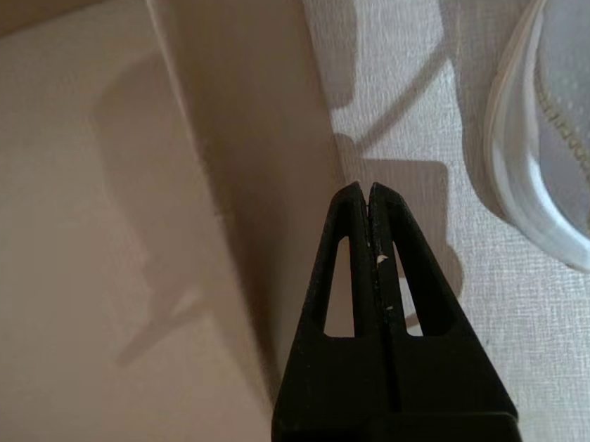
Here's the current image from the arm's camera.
From the point at x=536, y=283, how far is the point at x=346, y=77?
A. 12.3 centimetres B. 3.4 centimetres C. 6.5 centimetres

A

What's the distance to the point at x=15, y=387 from the camera position?
A. 315.3 centimetres B. 65.3 centimetres C. 143.5 centimetres D. 29.7 centimetres

D

The point at x=38, y=25 nearer to the lens than the point at x=460, y=1?
A. Yes B. No

B

